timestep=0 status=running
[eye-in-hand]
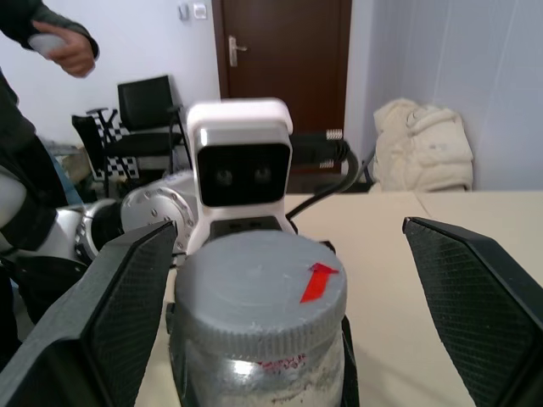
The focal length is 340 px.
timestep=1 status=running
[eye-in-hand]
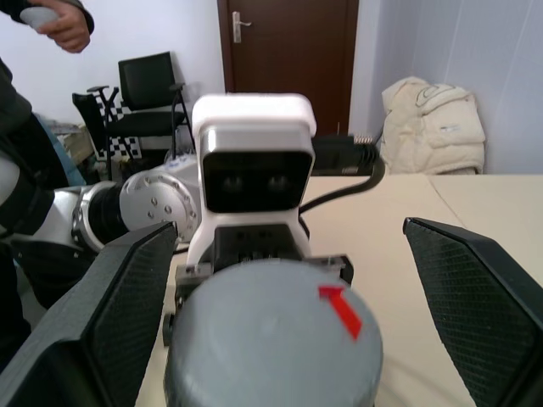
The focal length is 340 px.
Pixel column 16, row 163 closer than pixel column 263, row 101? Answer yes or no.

No

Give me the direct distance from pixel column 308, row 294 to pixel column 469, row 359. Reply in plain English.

Estimated: 4 cm.

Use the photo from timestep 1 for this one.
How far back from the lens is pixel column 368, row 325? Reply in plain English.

Its depth is about 8 cm.

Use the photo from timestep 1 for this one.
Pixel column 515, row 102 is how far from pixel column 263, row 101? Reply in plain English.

I get 106 cm.

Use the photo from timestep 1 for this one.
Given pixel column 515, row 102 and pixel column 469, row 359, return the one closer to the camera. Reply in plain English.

Pixel column 469, row 359, I think.

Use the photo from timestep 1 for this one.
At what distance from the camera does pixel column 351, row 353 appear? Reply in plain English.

It's 7 cm away.

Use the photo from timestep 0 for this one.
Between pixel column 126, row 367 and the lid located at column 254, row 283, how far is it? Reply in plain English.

Around 3 cm.

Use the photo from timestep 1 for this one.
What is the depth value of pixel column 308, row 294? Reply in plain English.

Close to 8 cm.

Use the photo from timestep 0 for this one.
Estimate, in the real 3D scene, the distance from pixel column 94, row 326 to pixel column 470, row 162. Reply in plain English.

approx 119 cm

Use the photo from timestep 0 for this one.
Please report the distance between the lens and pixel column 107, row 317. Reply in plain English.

Roughly 6 cm.

